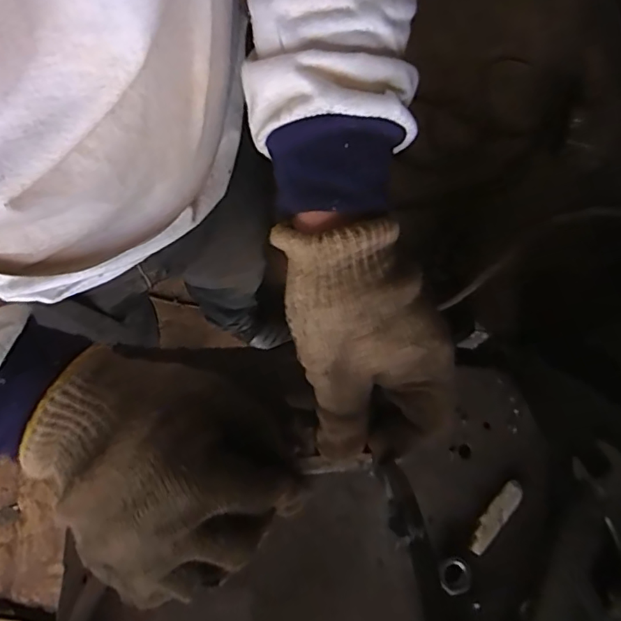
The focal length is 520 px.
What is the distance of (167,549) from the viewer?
0.240 metres

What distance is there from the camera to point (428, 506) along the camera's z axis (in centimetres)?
30.6

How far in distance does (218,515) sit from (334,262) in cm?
13.2

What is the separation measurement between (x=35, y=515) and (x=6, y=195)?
3.568 feet

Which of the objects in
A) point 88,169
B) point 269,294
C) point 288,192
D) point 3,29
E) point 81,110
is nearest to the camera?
point 3,29

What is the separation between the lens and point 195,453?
243 mm

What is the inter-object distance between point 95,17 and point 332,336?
162mm

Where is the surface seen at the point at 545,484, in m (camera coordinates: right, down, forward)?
(0.142, 0.105, 0.312)

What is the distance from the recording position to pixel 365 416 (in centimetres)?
28.1

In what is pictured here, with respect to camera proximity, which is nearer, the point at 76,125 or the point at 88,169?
the point at 76,125

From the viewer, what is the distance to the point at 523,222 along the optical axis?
1.318m

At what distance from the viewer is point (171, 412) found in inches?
9.91

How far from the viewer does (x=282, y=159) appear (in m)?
0.278

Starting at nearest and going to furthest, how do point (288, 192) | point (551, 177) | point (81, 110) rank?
1. point (81, 110)
2. point (288, 192)
3. point (551, 177)

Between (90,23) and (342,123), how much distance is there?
113mm

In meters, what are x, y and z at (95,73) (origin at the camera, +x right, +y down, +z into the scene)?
(-0.083, -0.092, 0.201)

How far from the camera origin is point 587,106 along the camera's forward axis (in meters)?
1.212

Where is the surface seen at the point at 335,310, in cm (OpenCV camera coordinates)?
(1.2, 0.0, 24.9)

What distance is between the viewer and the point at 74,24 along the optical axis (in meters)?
0.190

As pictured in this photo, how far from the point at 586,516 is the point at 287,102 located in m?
0.289

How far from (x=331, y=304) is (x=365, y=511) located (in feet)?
0.445

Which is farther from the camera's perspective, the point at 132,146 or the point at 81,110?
the point at 132,146

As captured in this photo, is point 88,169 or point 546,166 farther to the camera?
point 546,166
